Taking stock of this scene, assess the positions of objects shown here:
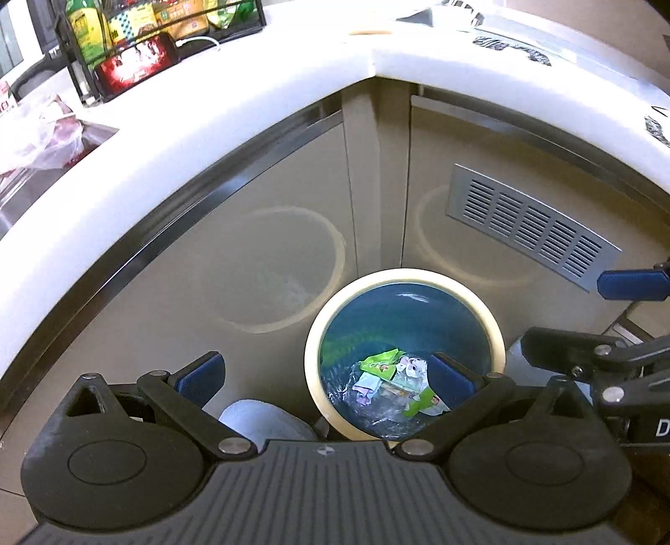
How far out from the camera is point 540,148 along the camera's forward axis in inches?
9.55

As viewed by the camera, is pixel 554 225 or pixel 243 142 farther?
pixel 554 225

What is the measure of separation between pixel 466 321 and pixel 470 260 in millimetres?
109

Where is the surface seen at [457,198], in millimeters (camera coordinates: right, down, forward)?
(166, -105, 372)

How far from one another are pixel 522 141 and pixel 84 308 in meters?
0.420

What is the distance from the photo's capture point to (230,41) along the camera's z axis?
49.2 centimetres

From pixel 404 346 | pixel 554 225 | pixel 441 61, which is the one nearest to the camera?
pixel 441 61

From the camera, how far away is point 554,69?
18.3 centimetres

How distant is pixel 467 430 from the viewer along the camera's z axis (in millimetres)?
65

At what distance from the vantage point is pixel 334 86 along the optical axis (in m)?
0.262

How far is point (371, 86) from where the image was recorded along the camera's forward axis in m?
0.320

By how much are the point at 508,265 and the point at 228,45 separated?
62.0 centimetres

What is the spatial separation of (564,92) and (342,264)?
14.86 inches

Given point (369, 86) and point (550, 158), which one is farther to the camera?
point (369, 86)

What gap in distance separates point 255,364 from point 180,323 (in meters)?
0.161

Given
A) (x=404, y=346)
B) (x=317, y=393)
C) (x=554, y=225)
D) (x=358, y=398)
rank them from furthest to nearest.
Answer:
(x=404, y=346) > (x=358, y=398) > (x=317, y=393) > (x=554, y=225)

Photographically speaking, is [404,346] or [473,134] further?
[404,346]

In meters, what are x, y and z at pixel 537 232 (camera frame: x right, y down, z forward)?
(0.251, -0.058, 0.313)

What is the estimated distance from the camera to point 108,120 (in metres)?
0.273

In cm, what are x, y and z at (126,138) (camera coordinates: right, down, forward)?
(-17.2, -11.9, 20.2)

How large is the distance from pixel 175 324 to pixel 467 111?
0.362 meters

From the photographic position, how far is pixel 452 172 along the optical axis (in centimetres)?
34.8

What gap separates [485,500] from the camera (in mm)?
40
